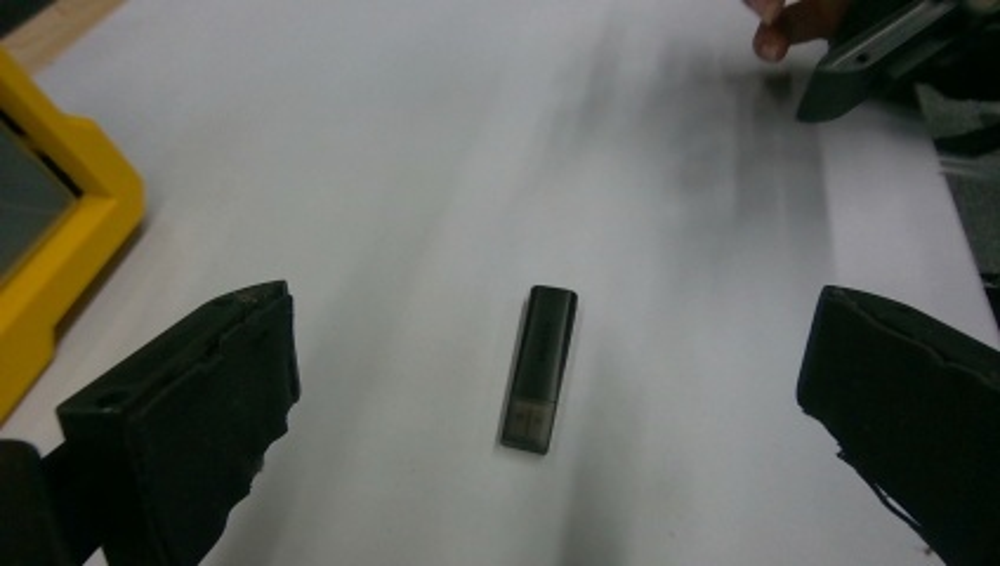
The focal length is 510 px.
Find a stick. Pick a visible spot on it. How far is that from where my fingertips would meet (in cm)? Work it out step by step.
Where the fingertips would meet: pixel (543, 317), depth ≈ 11.4 cm
Stick: pixel (541, 366), depth ≈ 18.0 cm
Forward = object depth − fingertip depth = 18.0 − 11.4 = 6.6 cm
Right of the fingertips ≈ 0.5 cm
Down from the fingertips ≈ 2.2 cm
Distance = √(forward² + right² + down²) = √(6.6² + 0.5² + 2.2²) = 7.0 cm
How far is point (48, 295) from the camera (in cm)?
18.9
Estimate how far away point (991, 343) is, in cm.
18.9
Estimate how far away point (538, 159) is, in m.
0.251
